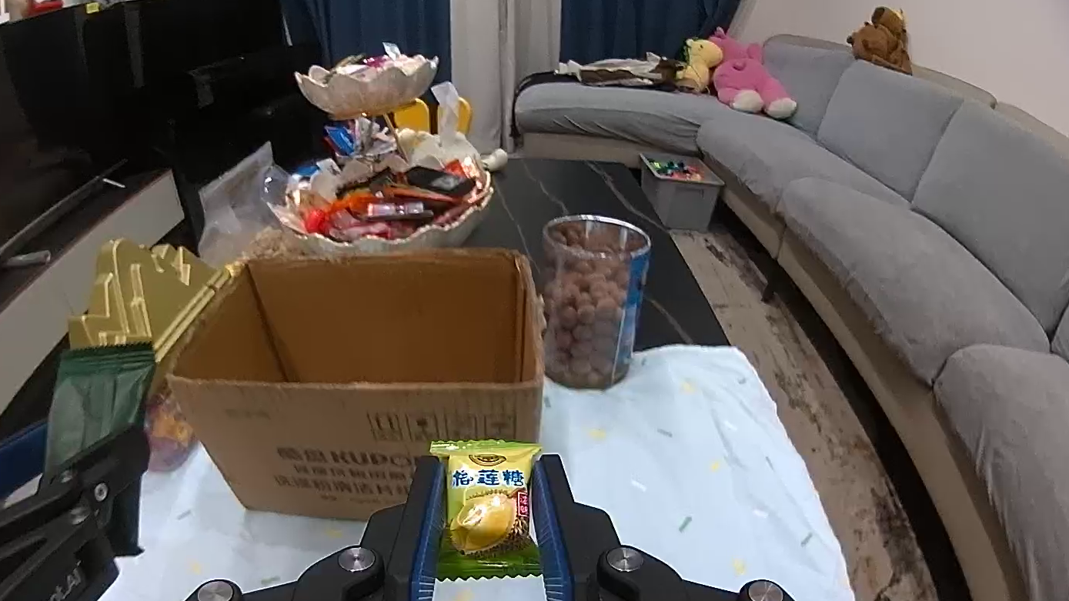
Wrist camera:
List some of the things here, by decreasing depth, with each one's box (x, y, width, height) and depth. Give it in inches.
pink plush toy: [709, 28, 88, 91], 69.9 in
gray plastic bin: [640, 154, 83, 77], 62.7 in
clear plastic jar: [543, 215, 107, 174], 15.0 in
brown cardboard box: [169, 249, 374, 270], 14.3 in

